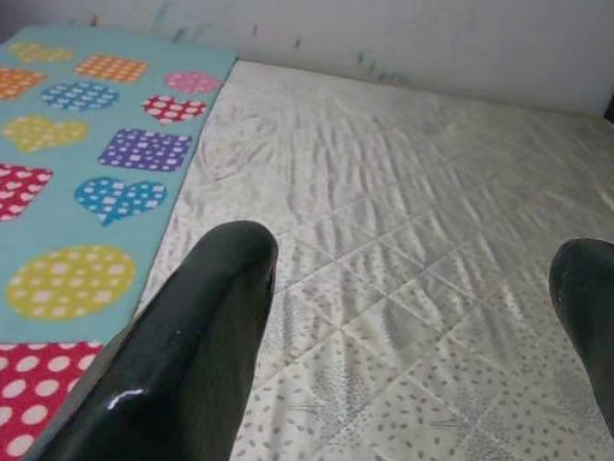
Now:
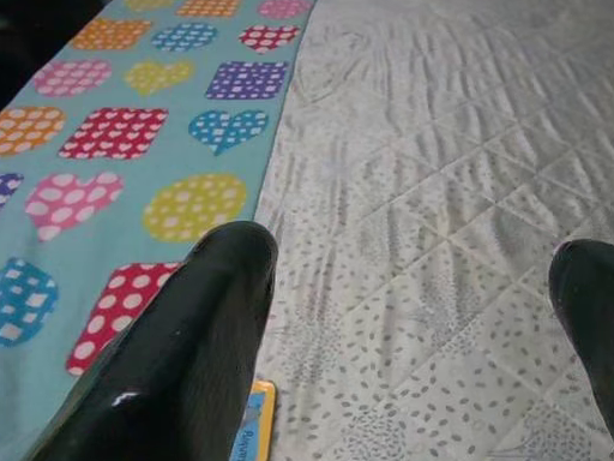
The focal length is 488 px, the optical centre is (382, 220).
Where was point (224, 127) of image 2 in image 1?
[117, 197]
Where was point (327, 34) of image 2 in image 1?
[235, 114]
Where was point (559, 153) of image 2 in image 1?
[444, 251]
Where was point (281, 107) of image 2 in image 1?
[181, 182]
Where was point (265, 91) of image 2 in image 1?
[166, 164]
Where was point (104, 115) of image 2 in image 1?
out of view
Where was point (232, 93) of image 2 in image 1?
[129, 161]
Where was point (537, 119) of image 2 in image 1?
[427, 218]
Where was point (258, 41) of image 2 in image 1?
[162, 111]
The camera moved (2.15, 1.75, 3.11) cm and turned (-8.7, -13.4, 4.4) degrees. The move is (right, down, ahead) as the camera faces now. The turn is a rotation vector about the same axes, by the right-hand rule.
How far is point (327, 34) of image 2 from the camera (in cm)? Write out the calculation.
In image 1: (235, 114)
Lens distortion: small
Without the rotation = (235, 114) rotated by (8.7, 13.4, -4.4) degrees = (339, 47)
Disparity in y = 47 - 34 = 13 px
Pixels from centre = 47 - 220 = -173 px
Depth = (focal length × move down - pixels from centre × move ahead) / disparity = (488 × 1.75 - (-173) × 3.11) / 13 = (854 - (-538.03)) / 13 = 1392.03 / 13 = 107.1 cm
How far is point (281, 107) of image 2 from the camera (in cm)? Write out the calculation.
In image 1: (181, 182)
Lens distortion: small
Without the rotation = (181, 182) rotated by (8.7, 13.4, -4.4) degrees = (297, 122)
Disparity in x = 297 - 281 = 16 px
Pixels from centre = 297 - 382 = -85 px
Depth = (focal length × move right - pixels from centre × move ahead) / disparity = (488 × 2.15 - (-85) × 3.11) / 16 = (1049.2 - (-264.35)) / 16 = 1313.55 / 16 = 82.1 cm
